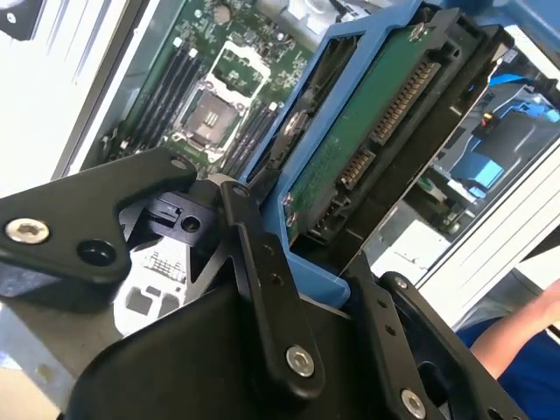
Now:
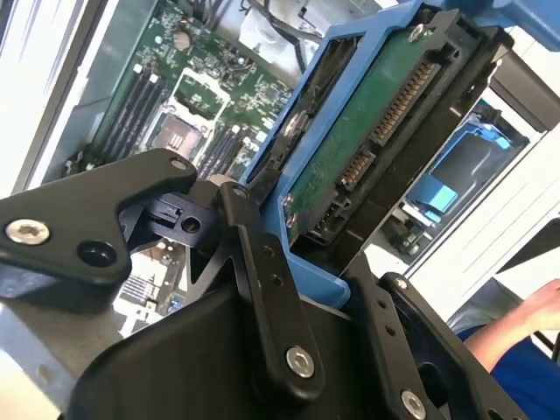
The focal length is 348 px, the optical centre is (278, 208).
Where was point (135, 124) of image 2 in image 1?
[170, 101]
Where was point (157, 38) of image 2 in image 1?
[197, 11]
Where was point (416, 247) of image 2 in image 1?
[457, 225]
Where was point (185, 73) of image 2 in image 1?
[226, 46]
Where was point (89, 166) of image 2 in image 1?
[123, 144]
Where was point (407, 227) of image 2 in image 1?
[447, 205]
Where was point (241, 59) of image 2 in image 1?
[280, 35]
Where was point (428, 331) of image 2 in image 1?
on the gripper
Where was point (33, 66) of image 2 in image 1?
[68, 41]
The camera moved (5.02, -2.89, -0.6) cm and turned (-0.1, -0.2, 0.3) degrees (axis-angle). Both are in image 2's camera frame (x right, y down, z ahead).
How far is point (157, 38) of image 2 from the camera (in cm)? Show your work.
Same point in image 1: (197, 11)
Lens distortion: small
With the camera's turn undone = (197, 11) rotated by (0.1, 0.2, -0.3) degrees = (197, 11)
Disparity in x = 197 − 157 = 40 px
Pixels from centre = 197 − 278 = -81 px
Depth = (focal length × move right − pixels from centre × move ahead) ÷ disparity = (348 × 5.02 − (-81) × (-0.6)) ÷ 40 = (1746.96 − 48.6) ÷ 40 = 1698.36 ÷ 40 = 42.5 cm
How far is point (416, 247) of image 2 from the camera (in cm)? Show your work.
Same point in image 1: (457, 225)
Lens distortion: small
With the camera's turn undone = (457, 225) rotated by (0.1, 0.2, -0.3) degrees = (459, 223)
Disparity in x = 459 − 416 = 43 px
Pixels from centre = 459 − 278 = 181 px
Depth = (focal length × move right − pixels from centre × move ahead) ÷ disparity = (348 × 5.02 − 181 × (-0.6)) ÷ 43 = (1746.96 − (-108.6)) ÷ 43 = 1855.56 ÷ 43 = 43.2 cm
